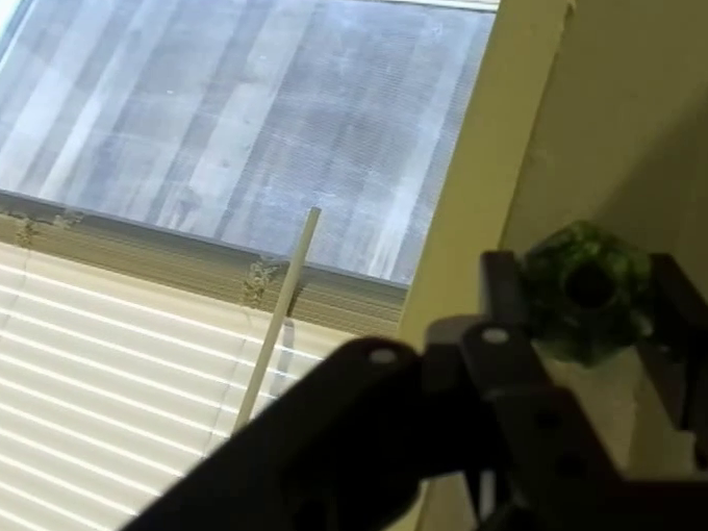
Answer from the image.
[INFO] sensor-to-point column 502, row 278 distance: 15.1 cm
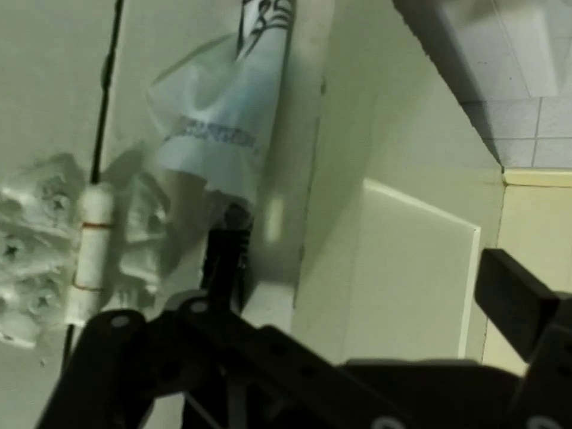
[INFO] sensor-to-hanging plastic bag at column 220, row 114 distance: 14.9 cm
